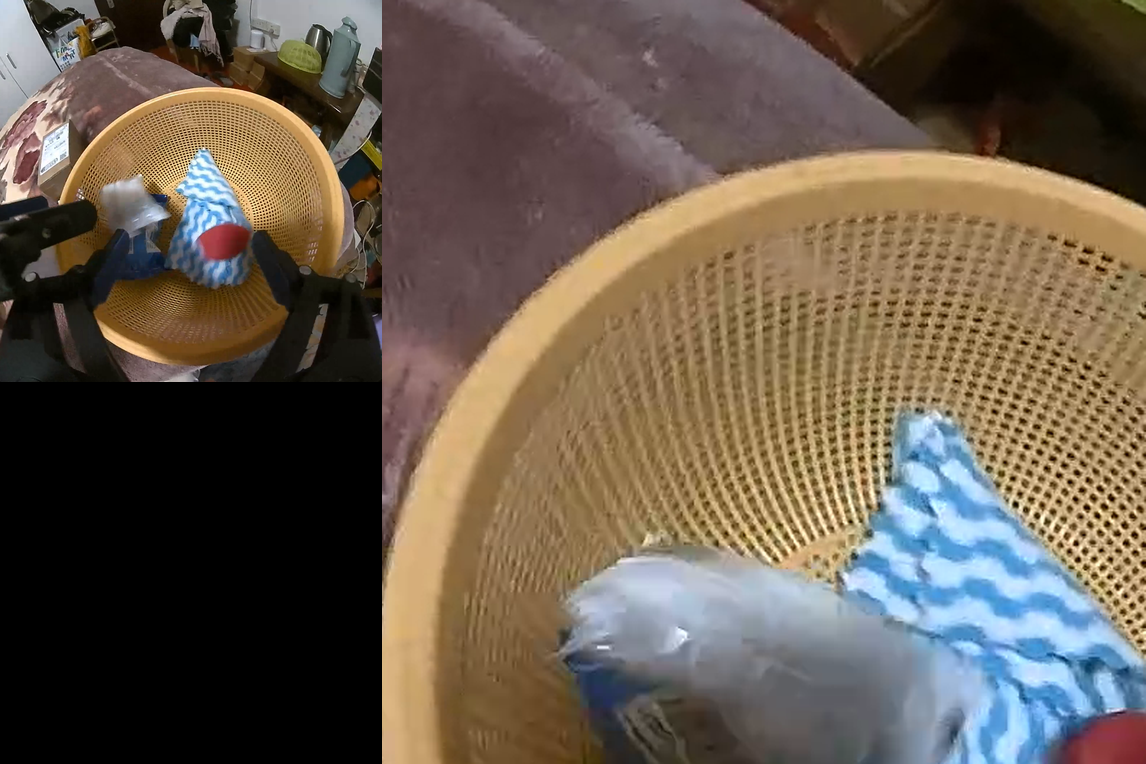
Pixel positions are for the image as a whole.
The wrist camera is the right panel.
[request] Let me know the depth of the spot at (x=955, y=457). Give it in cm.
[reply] 27.4 cm
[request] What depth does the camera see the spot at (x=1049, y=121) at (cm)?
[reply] 114.4 cm
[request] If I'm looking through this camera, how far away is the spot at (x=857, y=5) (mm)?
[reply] 1303 mm
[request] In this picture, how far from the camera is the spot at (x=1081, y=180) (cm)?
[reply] 108.5 cm
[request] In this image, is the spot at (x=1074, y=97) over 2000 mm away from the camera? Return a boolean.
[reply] false
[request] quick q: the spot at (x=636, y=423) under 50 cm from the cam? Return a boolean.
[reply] true
